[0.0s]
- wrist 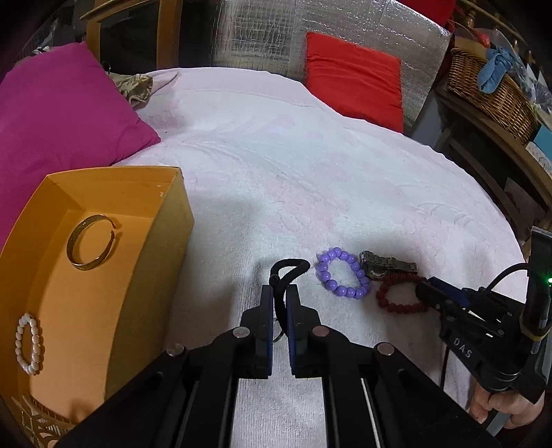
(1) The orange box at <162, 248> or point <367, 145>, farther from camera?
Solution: Point <367, 145>
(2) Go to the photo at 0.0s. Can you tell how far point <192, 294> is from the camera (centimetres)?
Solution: 14.4 centimetres
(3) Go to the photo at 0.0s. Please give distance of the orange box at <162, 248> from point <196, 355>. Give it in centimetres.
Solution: 7.6 centimetres
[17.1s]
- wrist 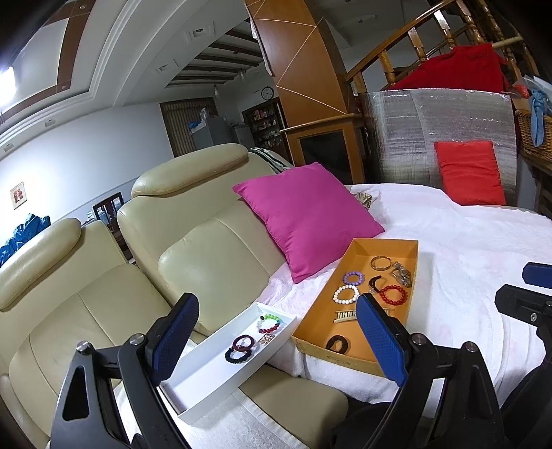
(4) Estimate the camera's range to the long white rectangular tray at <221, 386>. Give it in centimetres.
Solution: 30.0 centimetres
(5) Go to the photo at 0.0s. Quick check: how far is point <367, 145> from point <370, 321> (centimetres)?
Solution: 33.9 centimetres
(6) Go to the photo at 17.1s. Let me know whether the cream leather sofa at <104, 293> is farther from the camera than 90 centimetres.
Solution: No
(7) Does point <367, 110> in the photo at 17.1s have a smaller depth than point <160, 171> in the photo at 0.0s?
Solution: No
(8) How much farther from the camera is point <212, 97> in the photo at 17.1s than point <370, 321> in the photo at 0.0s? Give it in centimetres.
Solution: 412.4 centimetres
